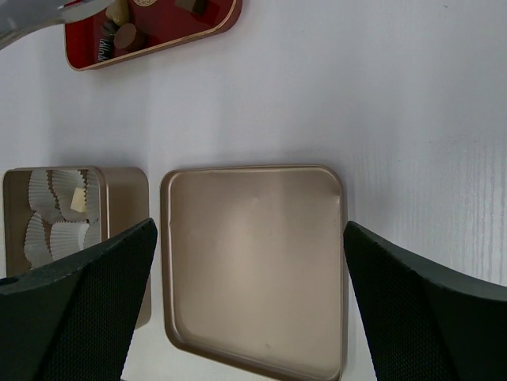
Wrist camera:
Input: Turned upside down by a half turn, would the image show the paper cup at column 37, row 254 in its right half?
Output: yes
Input: Which half of the picture (right or left) would you mask so that the paper cup disappears?
Output: left
